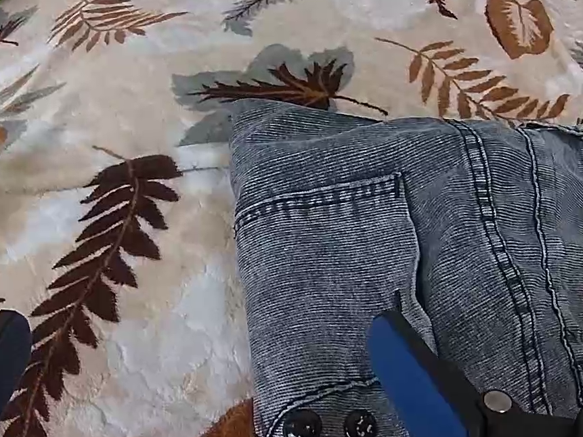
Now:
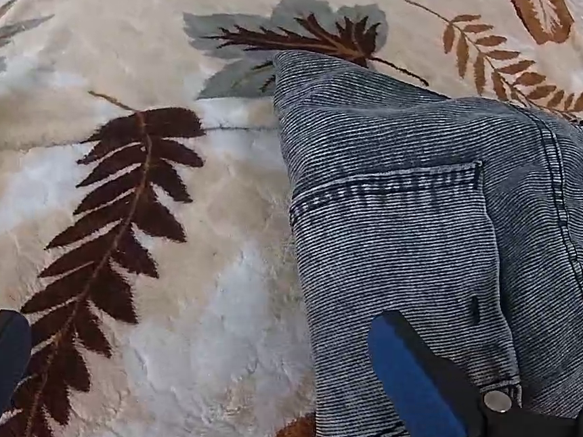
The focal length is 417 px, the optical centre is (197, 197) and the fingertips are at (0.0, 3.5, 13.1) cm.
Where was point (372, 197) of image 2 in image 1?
[296, 211]
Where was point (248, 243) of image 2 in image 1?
[211, 258]
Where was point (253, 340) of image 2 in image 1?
[210, 334]
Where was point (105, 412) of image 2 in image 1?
[90, 391]
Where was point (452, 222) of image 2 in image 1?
[373, 227]
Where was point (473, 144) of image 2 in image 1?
[392, 158]
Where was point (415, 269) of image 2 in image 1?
[334, 268]
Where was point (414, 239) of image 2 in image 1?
[334, 243]
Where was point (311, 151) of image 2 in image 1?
[246, 178]
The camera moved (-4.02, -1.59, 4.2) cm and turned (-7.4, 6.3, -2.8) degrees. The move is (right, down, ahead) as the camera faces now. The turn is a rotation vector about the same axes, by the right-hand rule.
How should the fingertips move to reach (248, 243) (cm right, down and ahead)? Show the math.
Same point in image 1: (211, 258)
Lens distortion: small
With the camera's turn undone = (211, 258) rotated by (7.4, -6.3, 2.8) degrees = (163, 203)
Disparity in x = 163 - 248 = -85 px
Pixels from centre = 163 - 197 = -34 px
Depth = (focal length × move right - pixels from centre × move ahead) / disparity = (417 × (-4.02) - (-34) × 4.2) / (-85) = (-1676.34 - (-142.8)) / (-85) = -1533.54 / (-85) = 18.0 cm
Right of the camera = (x - centre x) × depth / focal length = (248 - 197) × 18.0 / 417 = 2.2 cm
Down from the camera = (y - centre y) × depth / focal length = (243 - 197) × 18.0 / 417 = 2.0 cm
From the fingertips = (right, down, depth) - fingertips = (2.2, 2.0, 18.0) - (0.0, 3.5, 13.1) = (2.2, -1.5, 4.9) cm
Between the fingers? no
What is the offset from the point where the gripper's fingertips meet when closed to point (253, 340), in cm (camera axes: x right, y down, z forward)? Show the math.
Same point in image 1: (210, 334)
Lens distortion: small
With the camera's turn undone = (210, 334) rotated by (7.4, -6.3, 2.8) degrees = (159, 276)
Disparity in x = 159 - 253 = -94 px
Pixels from centre = 159 - 197 = -38 px
Depth = (focal length × move right - pixels from centre × move ahead) / disparity = (417 × (-4.02) - (-38) × 4.2) / (-94) = (-1676.34 - (-159.6)) / (-94) = -1516.74 / (-94) = 16.1 cm
Right of the camera ≈ 2.3 cm
Down from the camera ≈ 5.9 cm
From the fingertips = (right, down, depth) - fingertips = (2.3, 5.9, 16.1) - (0.0, 3.5, 13.1) = (2.3, 2.4, 3.0) cm
Between the fingers? no
